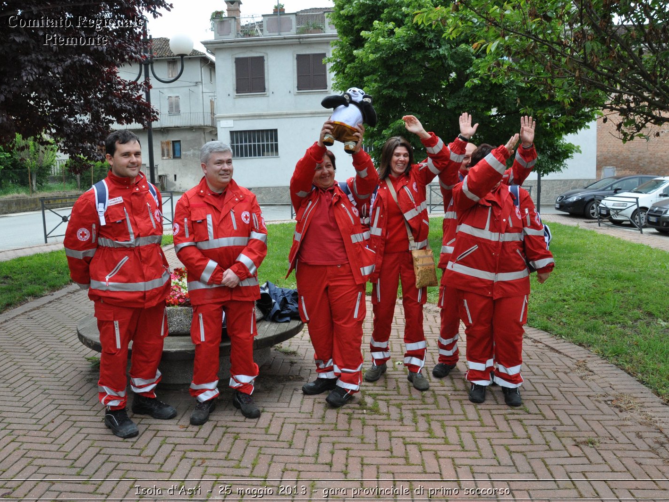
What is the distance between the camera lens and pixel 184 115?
3876cm

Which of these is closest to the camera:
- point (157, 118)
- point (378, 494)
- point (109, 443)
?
point (378, 494)

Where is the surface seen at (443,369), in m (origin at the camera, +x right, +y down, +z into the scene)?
(1.00, 1.09, 5.07)

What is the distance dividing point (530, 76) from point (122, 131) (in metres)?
3.83

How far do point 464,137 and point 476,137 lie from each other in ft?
22.1

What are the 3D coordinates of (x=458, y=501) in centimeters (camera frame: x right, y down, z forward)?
(71, 144, 317)

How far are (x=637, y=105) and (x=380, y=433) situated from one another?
12.5ft

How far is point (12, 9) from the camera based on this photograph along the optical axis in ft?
21.8

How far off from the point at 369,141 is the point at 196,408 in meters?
8.43

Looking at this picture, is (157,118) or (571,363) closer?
(571,363)

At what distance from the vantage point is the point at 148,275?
13.1 ft

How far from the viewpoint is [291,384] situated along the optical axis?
4892 mm

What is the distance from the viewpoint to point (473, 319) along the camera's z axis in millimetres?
4442

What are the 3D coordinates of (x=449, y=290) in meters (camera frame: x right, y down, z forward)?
(1.00, 0.35, 4.81)

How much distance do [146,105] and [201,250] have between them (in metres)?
5.53

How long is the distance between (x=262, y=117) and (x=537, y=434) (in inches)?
1064

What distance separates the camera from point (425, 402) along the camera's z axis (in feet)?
14.8

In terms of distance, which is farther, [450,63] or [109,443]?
[450,63]

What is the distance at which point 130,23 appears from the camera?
8.18 meters

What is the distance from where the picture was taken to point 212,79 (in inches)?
1545

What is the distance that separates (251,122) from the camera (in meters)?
29.2

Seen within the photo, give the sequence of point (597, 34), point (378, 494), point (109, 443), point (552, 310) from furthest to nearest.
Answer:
point (552, 310) > point (597, 34) > point (109, 443) > point (378, 494)

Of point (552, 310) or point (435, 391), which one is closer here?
point (435, 391)
